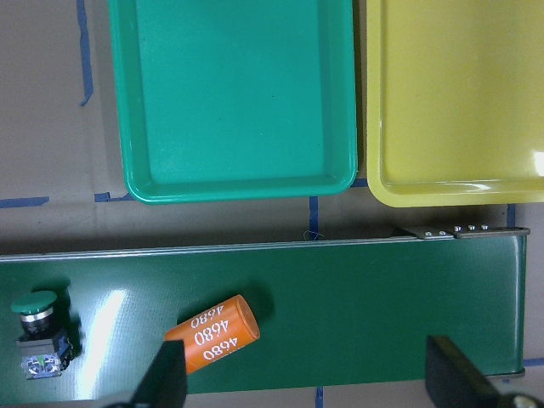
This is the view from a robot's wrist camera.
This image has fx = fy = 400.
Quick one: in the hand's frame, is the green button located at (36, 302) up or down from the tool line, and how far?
Shift 2.4 in down.
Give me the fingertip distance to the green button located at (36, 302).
I'd put it at 13.0 in.
